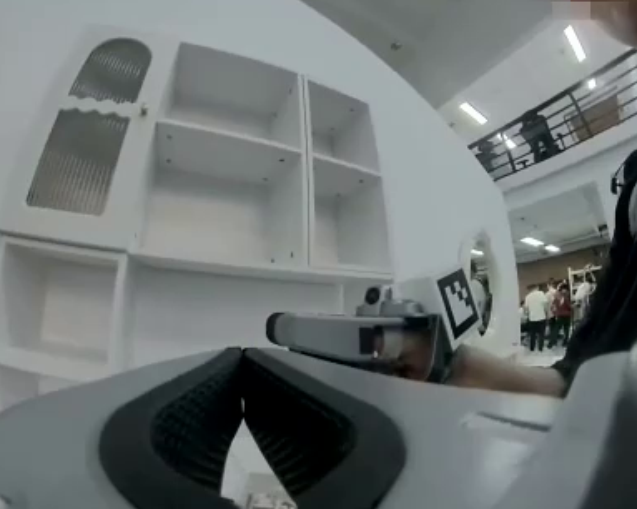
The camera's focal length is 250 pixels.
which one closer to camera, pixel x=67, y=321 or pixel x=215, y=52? pixel x=67, y=321
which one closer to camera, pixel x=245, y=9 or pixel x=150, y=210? pixel x=150, y=210
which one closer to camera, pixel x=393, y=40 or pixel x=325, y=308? pixel x=325, y=308
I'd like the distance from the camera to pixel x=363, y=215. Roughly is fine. 88 cm
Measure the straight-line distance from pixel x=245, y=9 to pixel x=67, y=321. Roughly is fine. 172 cm
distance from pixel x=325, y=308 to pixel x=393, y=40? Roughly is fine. 563 cm
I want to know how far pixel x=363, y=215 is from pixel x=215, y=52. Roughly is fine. 72 cm
